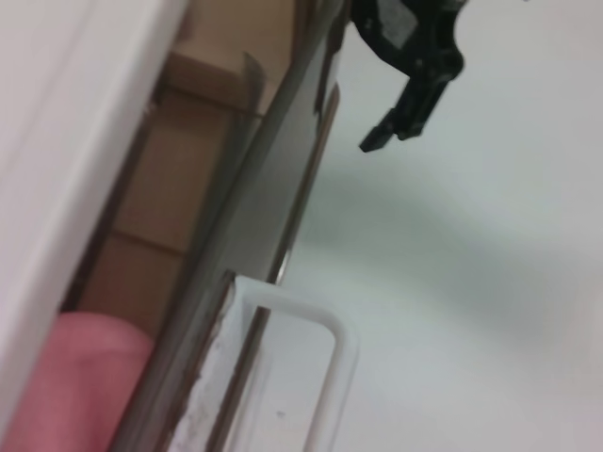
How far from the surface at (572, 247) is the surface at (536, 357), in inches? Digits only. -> 4.2
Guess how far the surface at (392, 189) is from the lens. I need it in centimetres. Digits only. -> 48.5
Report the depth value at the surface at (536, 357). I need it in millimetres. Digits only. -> 414
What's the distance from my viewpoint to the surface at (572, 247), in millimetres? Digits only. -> 468
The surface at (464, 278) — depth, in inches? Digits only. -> 17.5
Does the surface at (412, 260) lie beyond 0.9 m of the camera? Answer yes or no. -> No.
